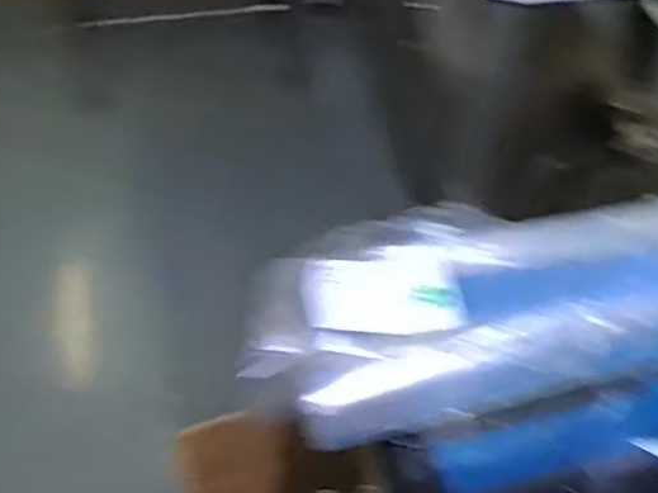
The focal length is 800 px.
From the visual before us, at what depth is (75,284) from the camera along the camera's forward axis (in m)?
2.158

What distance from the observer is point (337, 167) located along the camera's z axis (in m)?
2.293

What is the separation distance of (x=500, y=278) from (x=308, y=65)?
5.676 ft

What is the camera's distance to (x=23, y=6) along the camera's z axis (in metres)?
1.698

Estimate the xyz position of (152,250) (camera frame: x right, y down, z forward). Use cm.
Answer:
(-46.3, 1.3, 221.5)

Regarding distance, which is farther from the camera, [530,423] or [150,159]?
[150,159]

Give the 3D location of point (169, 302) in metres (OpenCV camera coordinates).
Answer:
(-0.435, 0.158, 2.283)

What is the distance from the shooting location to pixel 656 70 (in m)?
0.751

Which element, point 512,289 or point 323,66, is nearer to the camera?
point 512,289

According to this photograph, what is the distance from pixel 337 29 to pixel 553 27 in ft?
3.345

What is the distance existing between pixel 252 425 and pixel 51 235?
1.161 metres

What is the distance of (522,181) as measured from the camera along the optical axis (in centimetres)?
124.3

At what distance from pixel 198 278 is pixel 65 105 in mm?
614

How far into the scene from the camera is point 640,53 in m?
0.761

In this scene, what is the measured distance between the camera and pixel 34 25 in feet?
5.657

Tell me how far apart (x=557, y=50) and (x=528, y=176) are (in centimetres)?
19.8

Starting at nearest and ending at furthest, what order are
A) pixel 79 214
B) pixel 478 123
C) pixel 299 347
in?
1. pixel 299 347
2. pixel 478 123
3. pixel 79 214

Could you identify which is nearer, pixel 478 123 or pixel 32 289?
pixel 478 123

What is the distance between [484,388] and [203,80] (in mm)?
1698

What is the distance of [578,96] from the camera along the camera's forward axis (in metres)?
1.190

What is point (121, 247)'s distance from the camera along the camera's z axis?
7.078 ft

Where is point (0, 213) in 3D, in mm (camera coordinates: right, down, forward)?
(-752, -73, 1971)

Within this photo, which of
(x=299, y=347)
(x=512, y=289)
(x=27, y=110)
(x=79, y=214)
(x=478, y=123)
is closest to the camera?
(x=299, y=347)
